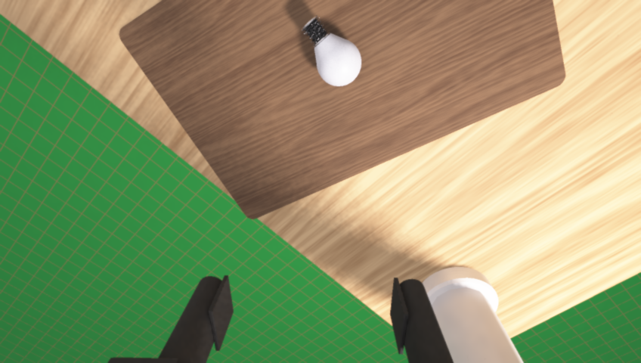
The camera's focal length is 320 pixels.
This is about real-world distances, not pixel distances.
pixel (348, 243) to pixel (79, 96) dist: 97.7 cm
the bulb at (333, 55) to pixel (27, 299) dist: 171.2 cm
pixel (119, 326) to pixel (376, 203) dist: 149.4 cm
pixel (249, 85) to pixel (149, 142) dist: 83.5 cm
